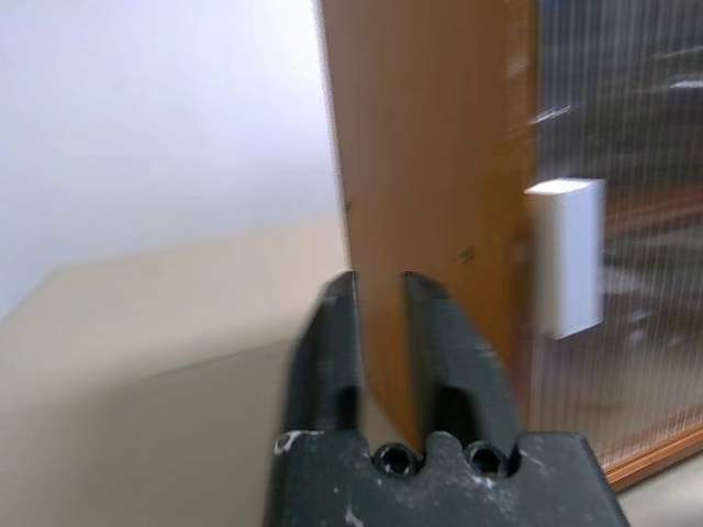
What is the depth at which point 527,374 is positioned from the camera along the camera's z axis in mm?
173

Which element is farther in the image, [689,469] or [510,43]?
[689,469]

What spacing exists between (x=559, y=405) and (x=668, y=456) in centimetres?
9.1

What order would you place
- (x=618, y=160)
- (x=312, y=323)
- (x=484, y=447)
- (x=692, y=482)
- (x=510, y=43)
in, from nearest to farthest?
(x=484, y=447)
(x=312, y=323)
(x=510, y=43)
(x=618, y=160)
(x=692, y=482)

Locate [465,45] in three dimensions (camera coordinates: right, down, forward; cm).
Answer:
(4.1, -7.7, 15.1)

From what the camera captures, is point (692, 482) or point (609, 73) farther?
point (692, 482)

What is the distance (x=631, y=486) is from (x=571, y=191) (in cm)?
18.8

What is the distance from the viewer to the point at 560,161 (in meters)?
0.16

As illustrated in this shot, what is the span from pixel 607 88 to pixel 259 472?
27.4 centimetres

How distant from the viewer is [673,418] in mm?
226

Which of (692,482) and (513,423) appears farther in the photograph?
(692,482)

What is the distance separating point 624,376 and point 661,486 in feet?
0.26

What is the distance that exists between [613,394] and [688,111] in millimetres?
131

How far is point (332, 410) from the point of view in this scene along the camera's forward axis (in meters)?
0.07

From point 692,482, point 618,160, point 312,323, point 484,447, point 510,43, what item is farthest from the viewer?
point 692,482

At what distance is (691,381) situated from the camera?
22.5 centimetres

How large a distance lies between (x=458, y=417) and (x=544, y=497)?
0.83 inches

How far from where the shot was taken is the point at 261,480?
263mm

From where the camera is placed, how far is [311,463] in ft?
0.18

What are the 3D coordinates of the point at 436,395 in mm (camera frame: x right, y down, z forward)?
(15, 22, 74)

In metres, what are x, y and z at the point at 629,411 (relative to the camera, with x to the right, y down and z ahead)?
(0.139, 0.073, 0.212)

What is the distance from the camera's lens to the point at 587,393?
0.20 m

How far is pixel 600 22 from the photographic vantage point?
0.497 feet
